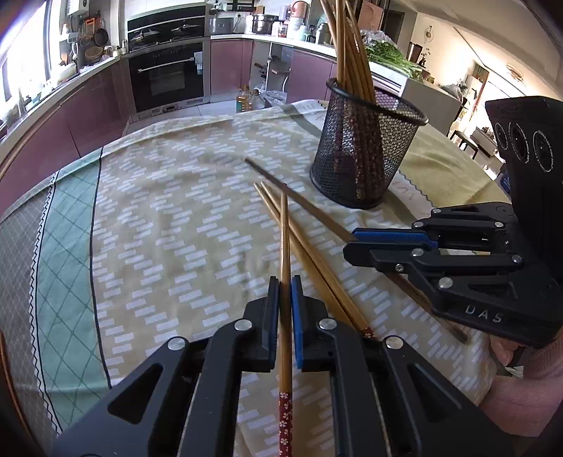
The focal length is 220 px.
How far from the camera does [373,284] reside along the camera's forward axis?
146 millimetres

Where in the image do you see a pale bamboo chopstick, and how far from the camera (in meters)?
(284, 246), 0.146 meters

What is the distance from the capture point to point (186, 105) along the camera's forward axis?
186.6 centimetres

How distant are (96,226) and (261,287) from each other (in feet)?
0.519

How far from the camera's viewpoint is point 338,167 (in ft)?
0.568

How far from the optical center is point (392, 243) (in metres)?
0.116

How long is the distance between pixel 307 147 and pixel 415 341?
22.7cm

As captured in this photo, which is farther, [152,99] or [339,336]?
[152,99]

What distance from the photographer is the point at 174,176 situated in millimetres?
187

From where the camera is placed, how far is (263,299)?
10.0 centimetres

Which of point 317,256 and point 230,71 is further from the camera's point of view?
point 230,71

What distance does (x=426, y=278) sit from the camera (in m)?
0.088

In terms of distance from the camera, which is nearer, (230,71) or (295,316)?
(295,316)

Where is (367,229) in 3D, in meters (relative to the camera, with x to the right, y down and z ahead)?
(0.057, 0.002, 0.139)

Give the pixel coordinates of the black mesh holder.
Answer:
[366,151]

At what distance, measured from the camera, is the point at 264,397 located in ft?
0.307

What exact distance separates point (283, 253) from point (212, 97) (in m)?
2.417

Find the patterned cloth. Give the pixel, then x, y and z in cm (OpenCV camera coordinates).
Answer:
(169, 197), at (-10.1, -2.7, 17.2)

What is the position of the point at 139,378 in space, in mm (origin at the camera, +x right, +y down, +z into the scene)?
(-46, 49, 45)

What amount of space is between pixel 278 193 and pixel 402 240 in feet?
0.362
